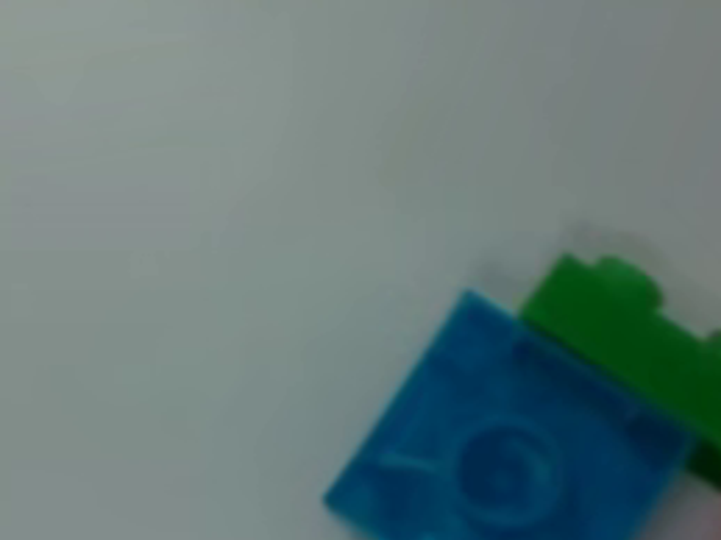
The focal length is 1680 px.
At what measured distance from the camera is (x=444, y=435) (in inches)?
7.94

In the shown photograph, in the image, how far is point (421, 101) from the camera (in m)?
0.226

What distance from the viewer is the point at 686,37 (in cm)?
22.8

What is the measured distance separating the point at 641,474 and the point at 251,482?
1.87 inches

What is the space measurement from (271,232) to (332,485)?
0.126 feet

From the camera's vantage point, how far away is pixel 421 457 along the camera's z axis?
7.92 inches

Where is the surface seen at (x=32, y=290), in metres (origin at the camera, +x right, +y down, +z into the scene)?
(-0.043, 0.003, 0.219)

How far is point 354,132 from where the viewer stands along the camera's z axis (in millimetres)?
225

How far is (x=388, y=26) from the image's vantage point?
229mm

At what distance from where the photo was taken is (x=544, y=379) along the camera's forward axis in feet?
0.666

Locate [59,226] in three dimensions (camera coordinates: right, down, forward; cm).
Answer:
(-4.0, -0.6, 22.2)

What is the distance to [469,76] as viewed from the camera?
0.227 meters

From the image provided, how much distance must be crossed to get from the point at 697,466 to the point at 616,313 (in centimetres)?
2.2

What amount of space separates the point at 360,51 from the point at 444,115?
1.4 centimetres

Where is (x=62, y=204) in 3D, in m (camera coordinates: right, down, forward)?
(-0.040, -0.009, 0.223)

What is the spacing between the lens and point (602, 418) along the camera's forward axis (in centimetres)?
20.2
